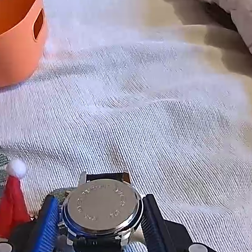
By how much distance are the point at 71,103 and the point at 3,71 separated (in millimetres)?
81

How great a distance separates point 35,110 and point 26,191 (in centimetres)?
8.6

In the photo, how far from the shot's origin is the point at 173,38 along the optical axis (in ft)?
1.015

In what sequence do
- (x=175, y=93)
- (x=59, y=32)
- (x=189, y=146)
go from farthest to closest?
1. (x=59, y=32)
2. (x=175, y=93)
3. (x=189, y=146)

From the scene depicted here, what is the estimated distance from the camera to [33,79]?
0.874 ft

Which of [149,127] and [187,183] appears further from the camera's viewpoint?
[149,127]

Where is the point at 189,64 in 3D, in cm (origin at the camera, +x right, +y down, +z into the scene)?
(7.1, -6.9, 27.7)

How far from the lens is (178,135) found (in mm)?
216

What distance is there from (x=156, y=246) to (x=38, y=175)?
5.12 inches

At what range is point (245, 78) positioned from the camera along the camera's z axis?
26.1 cm

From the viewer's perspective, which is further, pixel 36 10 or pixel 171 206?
pixel 36 10

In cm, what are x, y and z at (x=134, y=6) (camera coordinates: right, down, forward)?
(1.7, -19.9, 39.6)

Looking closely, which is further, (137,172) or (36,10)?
(36,10)

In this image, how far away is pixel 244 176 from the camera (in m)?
0.191

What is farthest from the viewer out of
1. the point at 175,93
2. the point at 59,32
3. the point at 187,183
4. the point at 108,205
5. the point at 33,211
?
the point at 59,32

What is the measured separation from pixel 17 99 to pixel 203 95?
0.187 meters

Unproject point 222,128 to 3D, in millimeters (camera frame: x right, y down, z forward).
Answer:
(87, 2, 221)

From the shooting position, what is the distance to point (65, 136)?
0.681ft

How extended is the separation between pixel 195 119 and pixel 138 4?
272 millimetres

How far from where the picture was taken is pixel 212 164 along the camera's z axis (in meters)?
0.199

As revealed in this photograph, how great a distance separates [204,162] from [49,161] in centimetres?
12.4

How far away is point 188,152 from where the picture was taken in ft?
0.680

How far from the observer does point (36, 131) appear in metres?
0.210
